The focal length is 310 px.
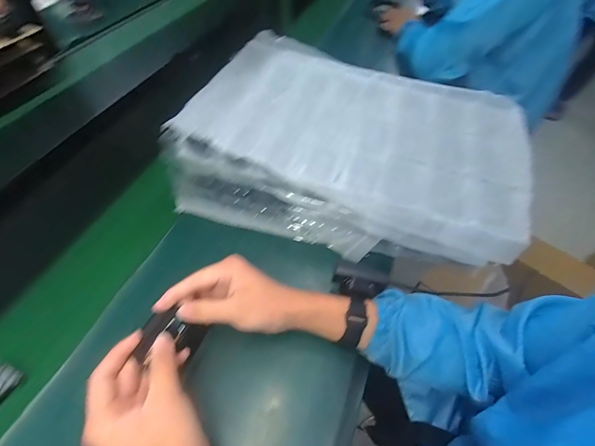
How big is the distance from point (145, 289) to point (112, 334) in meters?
0.073

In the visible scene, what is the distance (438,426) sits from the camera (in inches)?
18.24

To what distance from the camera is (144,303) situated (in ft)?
1.526

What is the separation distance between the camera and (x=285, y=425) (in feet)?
1.184

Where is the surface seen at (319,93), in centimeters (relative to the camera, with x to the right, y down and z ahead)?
(3.6, -21.4, 50.9)

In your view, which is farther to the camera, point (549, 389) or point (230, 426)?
point (230, 426)

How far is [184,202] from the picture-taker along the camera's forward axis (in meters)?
0.524

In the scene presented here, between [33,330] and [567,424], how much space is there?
2.048 ft

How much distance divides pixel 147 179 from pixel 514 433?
22.54 inches

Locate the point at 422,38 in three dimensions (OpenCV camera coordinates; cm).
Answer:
(32.3, -47.4, 79.5)

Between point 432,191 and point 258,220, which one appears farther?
point 258,220

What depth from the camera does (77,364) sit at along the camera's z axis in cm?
40.7

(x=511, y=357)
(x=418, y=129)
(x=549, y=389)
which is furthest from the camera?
(x=418, y=129)

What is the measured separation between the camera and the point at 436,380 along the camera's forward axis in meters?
0.385

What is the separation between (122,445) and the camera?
0.264m

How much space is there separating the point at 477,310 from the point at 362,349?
152 mm

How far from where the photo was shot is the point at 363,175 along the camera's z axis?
417mm

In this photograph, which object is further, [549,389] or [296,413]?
[296,413]

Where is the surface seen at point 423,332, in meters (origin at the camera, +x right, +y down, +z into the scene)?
(0.149, 0.129, 0.366)

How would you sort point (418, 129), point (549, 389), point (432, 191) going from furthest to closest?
point (418, 129), point (432, 191), point (549, 389)

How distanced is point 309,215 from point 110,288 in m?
0.349

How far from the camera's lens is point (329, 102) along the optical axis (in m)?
0.501
